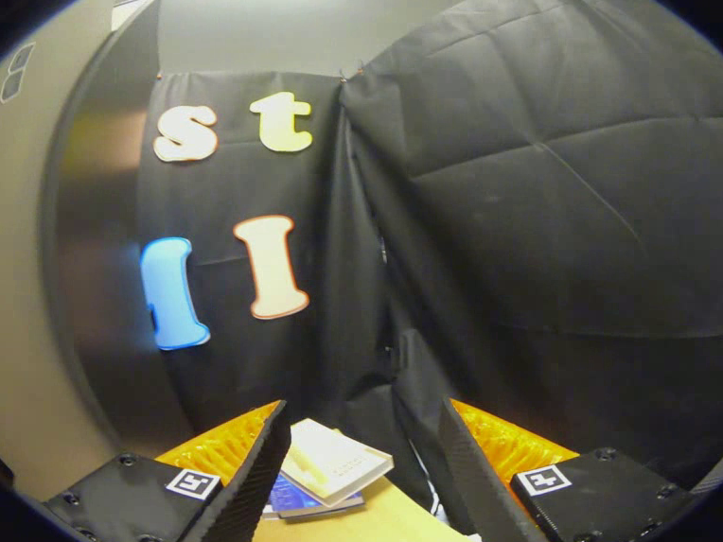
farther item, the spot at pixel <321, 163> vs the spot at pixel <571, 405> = The spot at pixel <321, 163>.
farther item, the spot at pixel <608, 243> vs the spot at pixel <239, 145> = The spot at pixel <239, 145>.
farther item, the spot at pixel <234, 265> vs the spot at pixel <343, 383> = The spot at pixel <343, 383>.
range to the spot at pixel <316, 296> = 0.821 metres.
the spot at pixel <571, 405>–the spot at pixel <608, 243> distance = 0.348 metres.
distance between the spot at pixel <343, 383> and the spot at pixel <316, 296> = 0.297 metres.
